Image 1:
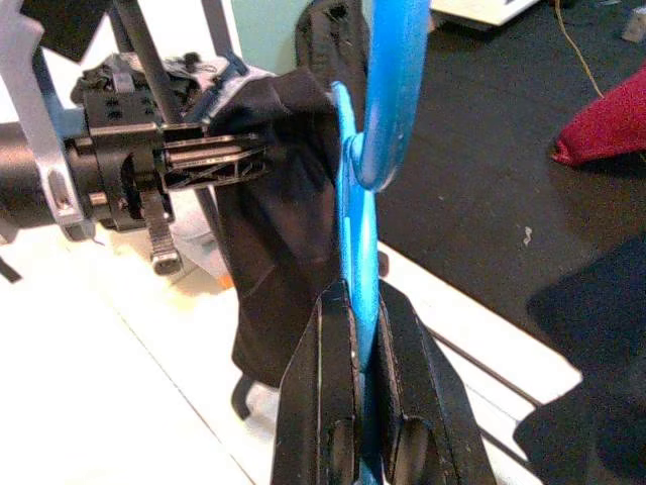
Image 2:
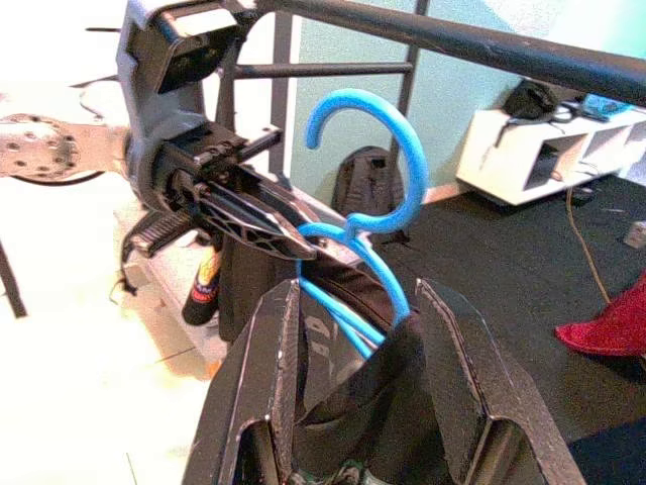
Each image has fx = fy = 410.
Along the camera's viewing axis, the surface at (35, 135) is 24.8 cm out.
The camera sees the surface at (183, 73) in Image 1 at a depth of 99.3 cm.
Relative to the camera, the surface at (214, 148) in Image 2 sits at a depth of 21.0 cm.
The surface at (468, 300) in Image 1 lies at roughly 100.0 cm from the camera.
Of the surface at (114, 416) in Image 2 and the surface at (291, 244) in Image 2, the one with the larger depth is the surface at (114, 416) in Image 2.
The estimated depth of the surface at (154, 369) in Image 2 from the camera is 106.0 cm.
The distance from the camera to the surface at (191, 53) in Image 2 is 18.2 cm.
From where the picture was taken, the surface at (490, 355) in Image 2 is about 7.7 cm away.
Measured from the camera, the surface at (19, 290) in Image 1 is 112.2 cm away.
